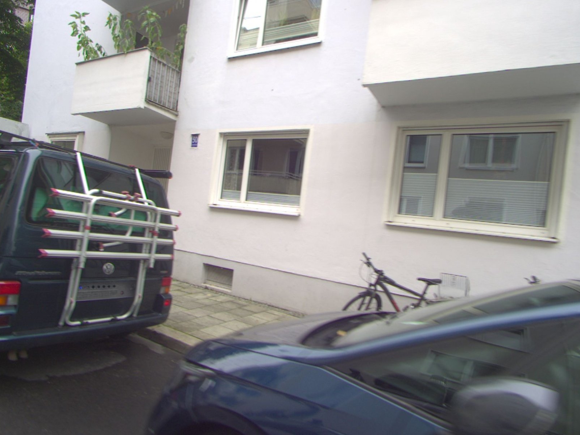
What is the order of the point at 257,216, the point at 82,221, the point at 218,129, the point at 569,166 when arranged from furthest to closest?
the point at 218,129 > the point at 257,216 > the point at 569,166 > the point at 82,221

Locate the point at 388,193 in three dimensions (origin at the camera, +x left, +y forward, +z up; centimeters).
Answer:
(-141, 512, 33)

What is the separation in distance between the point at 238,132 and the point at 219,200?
1.29m

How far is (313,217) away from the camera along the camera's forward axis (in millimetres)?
5687

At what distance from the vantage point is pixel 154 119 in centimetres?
766

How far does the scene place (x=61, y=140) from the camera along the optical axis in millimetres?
9557

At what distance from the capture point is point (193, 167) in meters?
7.15

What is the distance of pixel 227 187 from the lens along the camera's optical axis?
7211 mm

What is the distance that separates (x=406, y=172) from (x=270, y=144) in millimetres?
4027

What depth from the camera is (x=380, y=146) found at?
5.21 meters

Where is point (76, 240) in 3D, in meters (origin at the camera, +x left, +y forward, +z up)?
(1.71, 2.87, -0.18)

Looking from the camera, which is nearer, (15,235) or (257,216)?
(15,235)

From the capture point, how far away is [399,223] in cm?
495

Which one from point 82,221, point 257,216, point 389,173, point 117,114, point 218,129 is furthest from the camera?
point 117,114

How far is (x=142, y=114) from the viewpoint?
7420 mm

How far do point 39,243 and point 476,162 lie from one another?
7818mm

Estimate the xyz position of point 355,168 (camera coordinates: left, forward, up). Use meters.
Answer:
(-0.98, 5.38, 0.71)

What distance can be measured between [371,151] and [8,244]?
4328 millimetres

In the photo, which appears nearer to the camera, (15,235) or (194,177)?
(15,235)

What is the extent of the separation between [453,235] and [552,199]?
1.13m

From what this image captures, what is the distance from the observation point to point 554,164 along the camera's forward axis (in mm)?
4833

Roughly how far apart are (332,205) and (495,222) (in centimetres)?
219

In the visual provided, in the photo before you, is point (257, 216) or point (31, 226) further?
point (257, 216)
